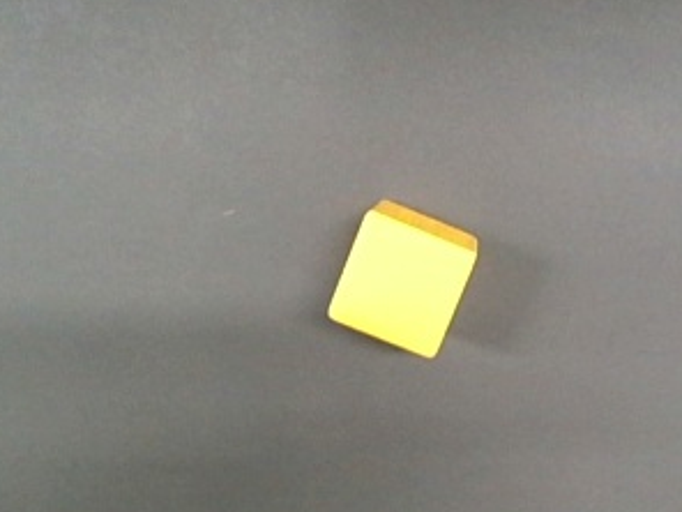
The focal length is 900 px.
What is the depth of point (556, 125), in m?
0.414
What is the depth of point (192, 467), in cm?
44.4
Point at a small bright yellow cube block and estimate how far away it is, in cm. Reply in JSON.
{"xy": [399, 291], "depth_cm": 38.0}
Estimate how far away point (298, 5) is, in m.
0.406
